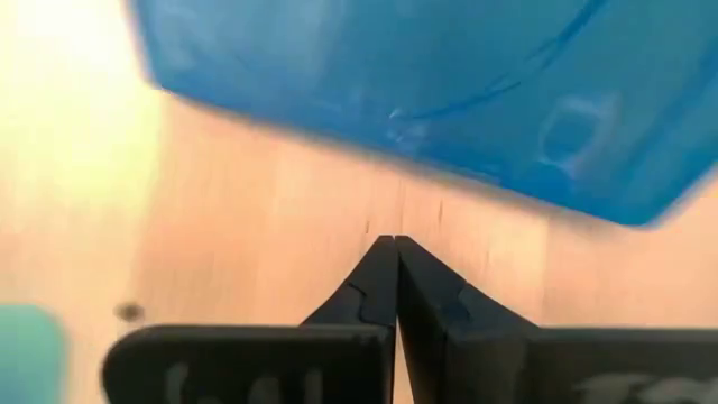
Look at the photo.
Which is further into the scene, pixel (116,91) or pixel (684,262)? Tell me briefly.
That's pixel (116,91).
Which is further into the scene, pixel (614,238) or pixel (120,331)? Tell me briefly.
That's pixel (120,331).
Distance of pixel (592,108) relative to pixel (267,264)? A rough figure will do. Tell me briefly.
Close to 0.11 m.
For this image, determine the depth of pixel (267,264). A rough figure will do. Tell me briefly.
Depth: 0.12 m.
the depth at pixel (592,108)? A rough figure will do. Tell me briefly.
Roughly 0.11 m from the viewpoint.
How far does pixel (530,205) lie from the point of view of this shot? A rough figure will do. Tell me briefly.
Close to 0.11 m.
